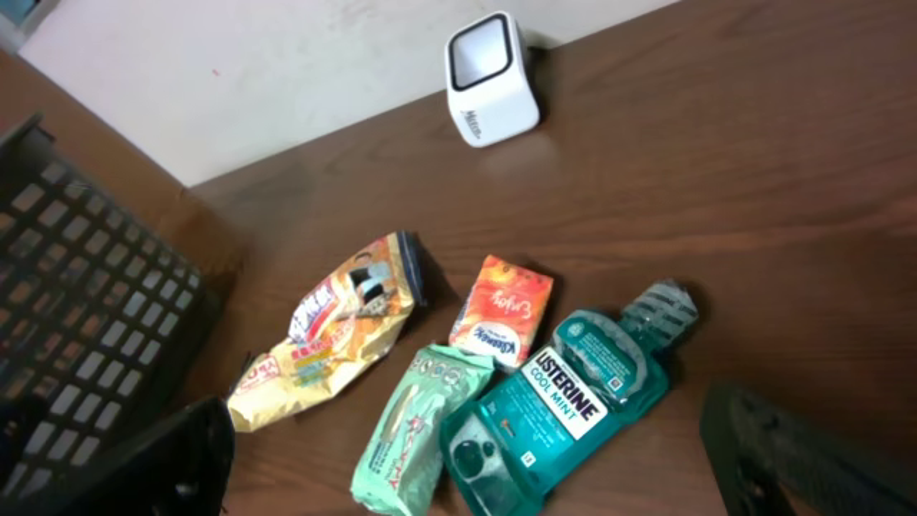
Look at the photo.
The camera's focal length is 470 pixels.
Shift needed to aim at the blue Listerine bottle at [523, 435], excluding any forward motion?
Answer:
Needs 38 millimetres right and 128 millimetres down to point at the blue Listerine bottle at [523, 435].
Can you tell me the distance from the gripper's fingers to the snack bag at [351, 314]?
Answer:
My estimate: 303 millimetres.
fingertips to the packet at [447, 377], forward component along the tool axis only?
Answer:
That'd be 173 millimetres.
the depth at the blue Listerine bottle at [523, 435]?
Answer:
Its depth is about 260 millimetres.
How far left/right must the TCP travel to sit in line with the packet at [447, 377]?
Answer:
I'd say 5 millimetres left.
